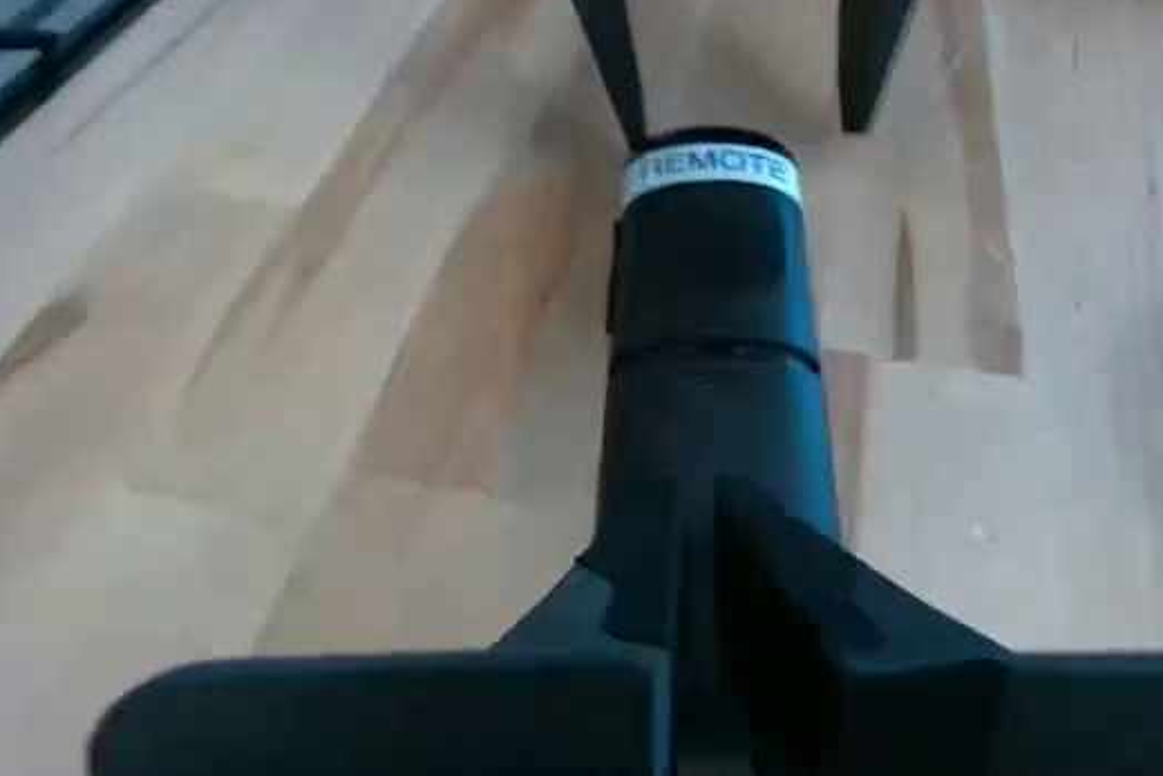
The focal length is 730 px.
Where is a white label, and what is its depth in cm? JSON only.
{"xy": [698, 162], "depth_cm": 15.6}
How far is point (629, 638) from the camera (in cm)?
6.1
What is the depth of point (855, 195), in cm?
18.2
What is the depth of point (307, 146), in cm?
19.5
